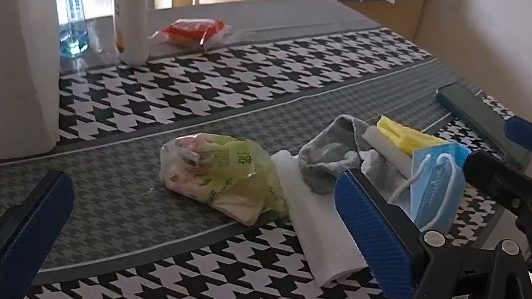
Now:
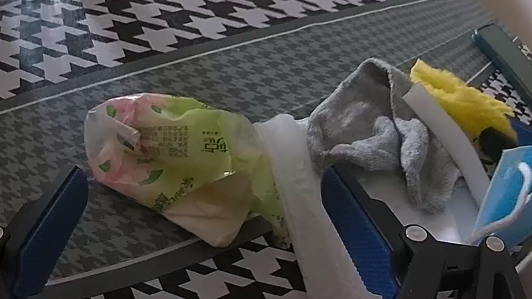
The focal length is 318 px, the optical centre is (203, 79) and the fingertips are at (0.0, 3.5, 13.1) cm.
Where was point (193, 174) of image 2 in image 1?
[232, 176]
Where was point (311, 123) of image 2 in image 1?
[301, 153]
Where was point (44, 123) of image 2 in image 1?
[122, 156]
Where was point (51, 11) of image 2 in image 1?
[113, 83]
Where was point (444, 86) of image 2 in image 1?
[399, 131]
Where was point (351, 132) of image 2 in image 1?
[327, 158]
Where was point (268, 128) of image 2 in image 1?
[273, 157]
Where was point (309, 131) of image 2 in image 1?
[299, 157]
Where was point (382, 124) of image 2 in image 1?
[349, 154]
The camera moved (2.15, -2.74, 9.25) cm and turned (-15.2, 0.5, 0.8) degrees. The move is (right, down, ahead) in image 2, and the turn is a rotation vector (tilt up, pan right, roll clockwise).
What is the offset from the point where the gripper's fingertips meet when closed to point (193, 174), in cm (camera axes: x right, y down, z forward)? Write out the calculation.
Match in image 1: (232, 176)
Lens distortion: small
Corrected for the turn = (232, 176) rotated by (15.2, -0.5, -0.8) degrees = (229, 88)
Shift in y = 88 - 174 = -86 px
Pixels from centre = 88 - 79 = 9 px
Depth = (focal length * move down - pixels from centre * move ahead) / shift = (318 * (-2.74) - 9 * 9.25) / (-86) = (-871.32 - 83.25) / (-86) = -954.57 / (-86) = 11.1 cm
Right of the camera = (x - centre x) * depth / focal length = (193 - 203) * 11.1 / 318 = -0.3 cm
Down from the camera = (y - centre y) * depth / focal length = (174 - 79) * 11.1 / 318 = 3.3 cm
Offset = (right, down, depth) - fingertips = (-0.3, 3.3, 11.1) - (0.0, 3.5, 13.1) = (-0.3, -0.2, -2.0) cm
Between the fingers? yes
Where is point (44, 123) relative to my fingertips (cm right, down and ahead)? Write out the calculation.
Match in image 1: (122, 156)
Lens distortion: too large to triangulate
Estimated depth ~ 15.9 cm
Right of the camera ~ -8.7 cm
Down from the camera ~ 2.4 cm
Offset = (right, down, depth) - fingertips = (-8.7, 2.4, 15.9) - (0.0, 3.5, 13.1) = (-8.7, -1.1, 2.8) cm
Between the fingers? no
